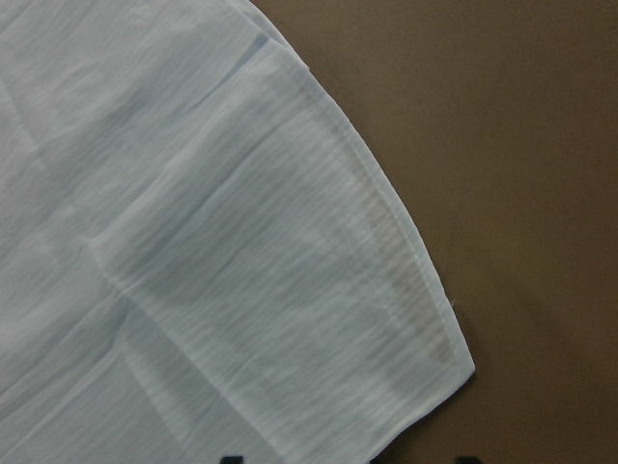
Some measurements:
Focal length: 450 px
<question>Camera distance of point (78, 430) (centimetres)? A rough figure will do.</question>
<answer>Point (78, 430) sits about 24 cm away.</answer>
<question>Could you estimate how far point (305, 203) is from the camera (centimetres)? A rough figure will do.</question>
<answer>It's roughly 24 cm from the lens.</answer>
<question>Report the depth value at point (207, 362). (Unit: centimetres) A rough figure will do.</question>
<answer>Maybe 23 cm.</answer>
